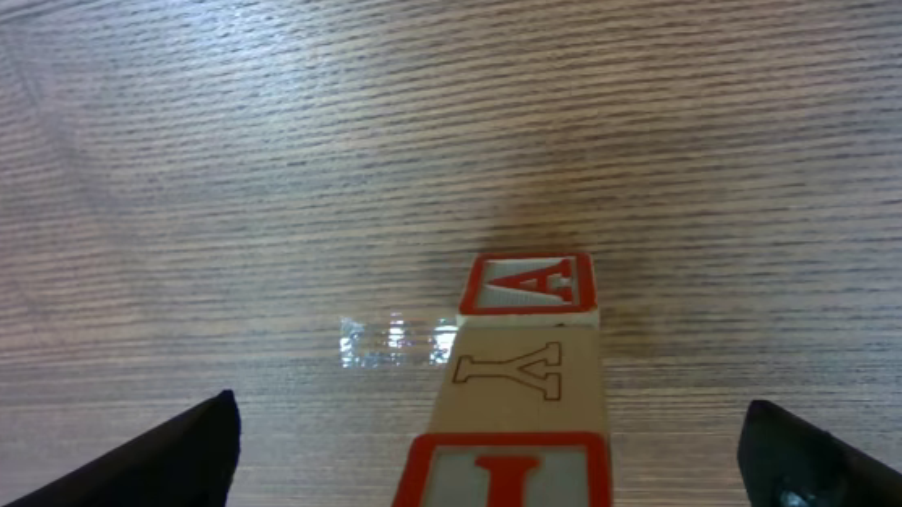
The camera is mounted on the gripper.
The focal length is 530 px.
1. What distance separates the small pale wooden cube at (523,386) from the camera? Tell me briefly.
Around 9.2 cm.
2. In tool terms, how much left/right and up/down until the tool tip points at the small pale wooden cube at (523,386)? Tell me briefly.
I'd say 0.6 cm to the right and 0.8 cm up.
